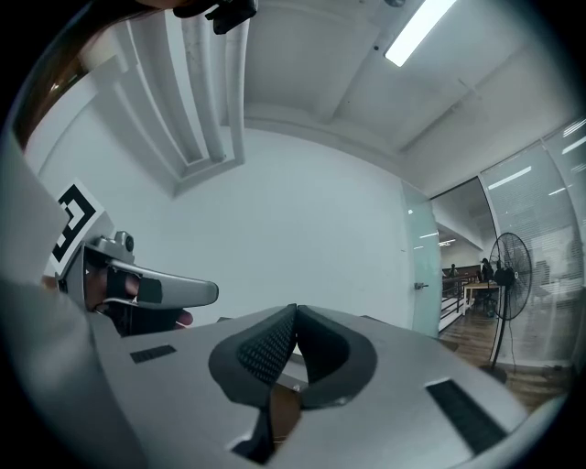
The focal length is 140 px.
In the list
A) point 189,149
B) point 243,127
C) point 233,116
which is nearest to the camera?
point 233,116

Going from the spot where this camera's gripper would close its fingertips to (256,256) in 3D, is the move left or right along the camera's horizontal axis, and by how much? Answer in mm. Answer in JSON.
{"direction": "left", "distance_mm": 286}

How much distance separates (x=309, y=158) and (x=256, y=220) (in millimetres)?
879

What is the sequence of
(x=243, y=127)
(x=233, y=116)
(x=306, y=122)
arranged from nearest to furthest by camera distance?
(x=233, y=116) < (x=243, y=127) < (x=306, y=122)

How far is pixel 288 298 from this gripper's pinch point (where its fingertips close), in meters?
1.01

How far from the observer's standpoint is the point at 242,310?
914 mm

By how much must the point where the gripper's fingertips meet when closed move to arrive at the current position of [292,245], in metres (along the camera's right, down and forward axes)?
(-0.016, 0.035, 1.010)

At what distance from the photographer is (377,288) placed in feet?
4.08

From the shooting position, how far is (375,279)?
125.7 cm

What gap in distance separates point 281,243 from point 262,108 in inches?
76.08

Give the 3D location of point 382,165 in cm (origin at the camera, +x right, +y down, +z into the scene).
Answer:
(155.3, -125.0, 209.2)

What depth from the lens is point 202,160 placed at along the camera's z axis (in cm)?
106.4

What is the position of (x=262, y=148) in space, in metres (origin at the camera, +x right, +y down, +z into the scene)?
(-0.335, -0.875, 1.253)

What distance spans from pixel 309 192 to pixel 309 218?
25.8cm

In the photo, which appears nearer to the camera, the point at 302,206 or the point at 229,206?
the point at 229,206

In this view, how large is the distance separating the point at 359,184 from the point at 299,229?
0.95m

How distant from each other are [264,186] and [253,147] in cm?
49.1

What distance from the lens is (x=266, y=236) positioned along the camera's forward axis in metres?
1.08

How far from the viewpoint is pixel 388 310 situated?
48.18 inches

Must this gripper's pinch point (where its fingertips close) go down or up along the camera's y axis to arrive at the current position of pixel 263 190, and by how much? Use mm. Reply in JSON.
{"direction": "up", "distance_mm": 436}

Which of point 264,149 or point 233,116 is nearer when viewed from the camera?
point 233,116

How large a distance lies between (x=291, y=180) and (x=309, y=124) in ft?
4.12

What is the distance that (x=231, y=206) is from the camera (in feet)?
3.46

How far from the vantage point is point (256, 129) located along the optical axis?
1299 mm

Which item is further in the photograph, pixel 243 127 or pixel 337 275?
pixel 337 275

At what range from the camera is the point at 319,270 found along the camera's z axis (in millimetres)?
1128

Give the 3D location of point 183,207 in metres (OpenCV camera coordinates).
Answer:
(-0.914, -0.227, 0.944)
